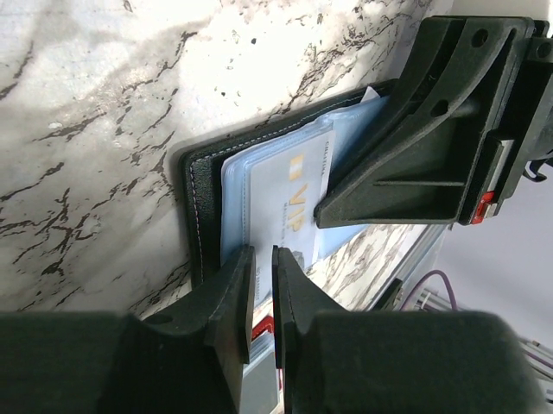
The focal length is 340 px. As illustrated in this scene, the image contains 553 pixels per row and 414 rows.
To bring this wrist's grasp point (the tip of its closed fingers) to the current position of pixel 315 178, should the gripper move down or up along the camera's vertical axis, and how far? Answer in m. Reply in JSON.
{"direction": "up", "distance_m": 0.035}

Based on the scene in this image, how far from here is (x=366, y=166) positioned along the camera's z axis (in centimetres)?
17.2

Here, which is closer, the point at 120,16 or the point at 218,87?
the point at 120,16

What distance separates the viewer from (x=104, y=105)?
0.087 metres

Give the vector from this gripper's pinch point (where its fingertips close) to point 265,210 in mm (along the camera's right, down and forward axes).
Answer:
(1, -19, 1)

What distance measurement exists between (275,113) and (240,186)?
0.034m

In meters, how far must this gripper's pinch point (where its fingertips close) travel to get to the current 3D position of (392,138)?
0.088

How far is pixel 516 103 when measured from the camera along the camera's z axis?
164mm

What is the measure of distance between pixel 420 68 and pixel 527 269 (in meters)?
0.552

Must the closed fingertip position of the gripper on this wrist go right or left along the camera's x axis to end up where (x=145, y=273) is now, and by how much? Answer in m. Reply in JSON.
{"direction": "left", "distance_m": 0.042}

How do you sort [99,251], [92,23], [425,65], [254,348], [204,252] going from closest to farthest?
1. [92,23]
2. [99,251]
3. [204,252]
4. [425,65]
5. [254,348]

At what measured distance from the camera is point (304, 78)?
0.144m

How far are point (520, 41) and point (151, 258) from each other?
17.8 cm

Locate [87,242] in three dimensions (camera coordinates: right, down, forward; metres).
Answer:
(-0.057, 0.009, 0.100)

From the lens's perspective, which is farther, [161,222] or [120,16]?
[161,222]

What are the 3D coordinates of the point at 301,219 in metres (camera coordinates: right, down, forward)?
(0.011, 0.004, 0.177)

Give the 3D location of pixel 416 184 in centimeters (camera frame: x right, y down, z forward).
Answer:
(7.4, -1.5, 18.1)

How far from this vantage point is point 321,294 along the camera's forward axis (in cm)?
9.0

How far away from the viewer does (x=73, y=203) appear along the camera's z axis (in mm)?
92

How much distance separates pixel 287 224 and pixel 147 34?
0.341ft

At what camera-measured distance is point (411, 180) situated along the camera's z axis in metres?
0.180

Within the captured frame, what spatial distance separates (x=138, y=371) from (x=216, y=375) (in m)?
0.030

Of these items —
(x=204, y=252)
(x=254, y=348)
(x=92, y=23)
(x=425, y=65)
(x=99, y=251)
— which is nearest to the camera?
(x=92, y=23)

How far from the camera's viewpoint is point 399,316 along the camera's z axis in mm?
34

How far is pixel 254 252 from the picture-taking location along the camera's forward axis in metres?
0.151

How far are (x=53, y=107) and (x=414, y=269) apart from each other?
56.0cm

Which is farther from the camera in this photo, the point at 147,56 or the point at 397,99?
the point at 397,99
